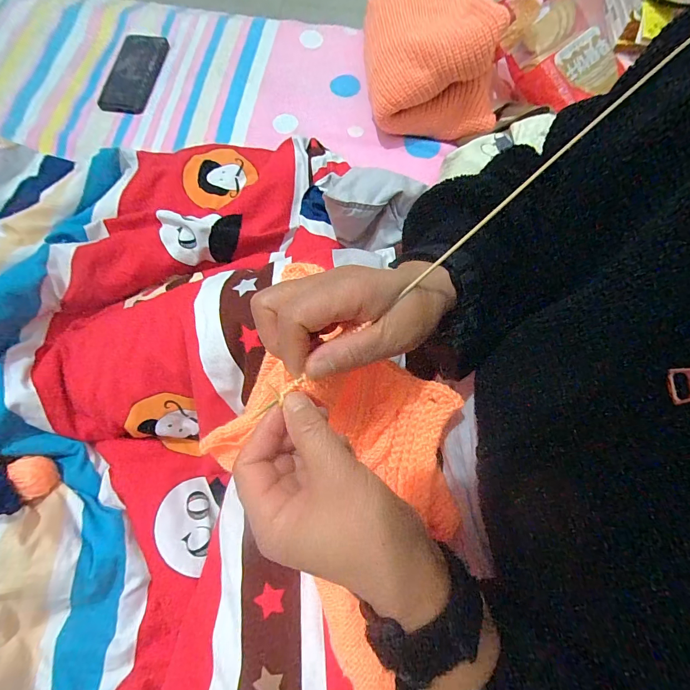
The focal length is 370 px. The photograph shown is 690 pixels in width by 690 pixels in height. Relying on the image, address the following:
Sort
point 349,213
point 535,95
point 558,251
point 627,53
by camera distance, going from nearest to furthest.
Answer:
point 558,251
point 349,213
point 535,95
point 627,53

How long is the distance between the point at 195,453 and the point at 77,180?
42.2 cm

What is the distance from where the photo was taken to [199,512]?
0.440 metres

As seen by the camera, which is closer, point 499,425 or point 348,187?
point 499,425

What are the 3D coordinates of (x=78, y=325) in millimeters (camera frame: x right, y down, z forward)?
(-343, -25, 475)

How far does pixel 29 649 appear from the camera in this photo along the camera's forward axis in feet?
1.304

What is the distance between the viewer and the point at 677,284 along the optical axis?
0.258 m

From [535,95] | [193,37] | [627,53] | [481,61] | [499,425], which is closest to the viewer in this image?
[499,425]

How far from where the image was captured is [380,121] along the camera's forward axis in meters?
0.553

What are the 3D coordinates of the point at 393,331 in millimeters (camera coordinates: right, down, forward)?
(28, -8, 212)

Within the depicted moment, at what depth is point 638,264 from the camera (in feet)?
0.862

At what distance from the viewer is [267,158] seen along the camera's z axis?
0.562 meters

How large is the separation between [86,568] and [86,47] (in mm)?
809

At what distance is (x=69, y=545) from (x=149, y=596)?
0.104 m

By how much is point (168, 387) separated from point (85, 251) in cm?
22.8

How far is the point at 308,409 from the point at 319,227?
332 mm

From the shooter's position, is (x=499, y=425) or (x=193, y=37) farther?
(x=193, y=37)

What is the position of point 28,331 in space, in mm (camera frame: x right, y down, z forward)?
(-388, -16, 453)

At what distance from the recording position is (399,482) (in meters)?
0.278

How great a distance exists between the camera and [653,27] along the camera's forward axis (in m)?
0.650

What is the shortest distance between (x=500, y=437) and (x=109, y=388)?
1.398ft

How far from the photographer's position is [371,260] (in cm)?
39.2

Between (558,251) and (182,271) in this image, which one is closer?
(558,251)
